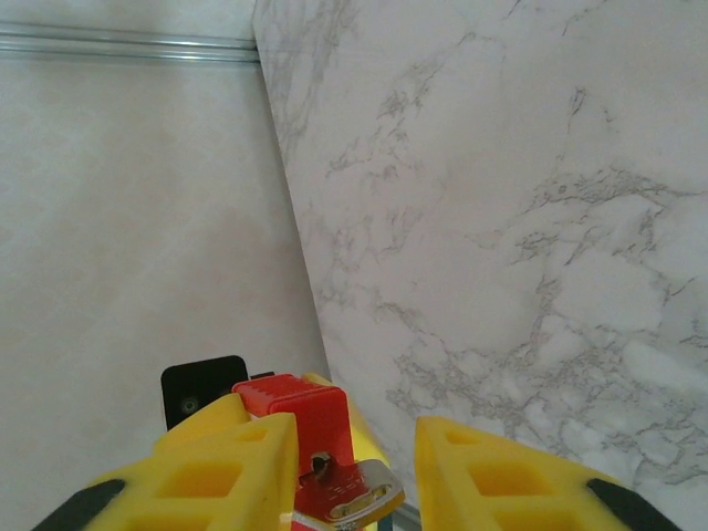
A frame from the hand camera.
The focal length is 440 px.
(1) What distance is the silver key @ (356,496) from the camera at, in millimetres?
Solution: 95 millimetres
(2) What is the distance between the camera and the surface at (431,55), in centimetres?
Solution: 31.2 centimetres
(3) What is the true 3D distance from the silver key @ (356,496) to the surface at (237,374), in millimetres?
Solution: 138 millimetres
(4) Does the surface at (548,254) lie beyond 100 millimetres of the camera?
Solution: yes
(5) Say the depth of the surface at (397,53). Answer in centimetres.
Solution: 35.0 centimetres
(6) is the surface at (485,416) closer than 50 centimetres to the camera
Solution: yes
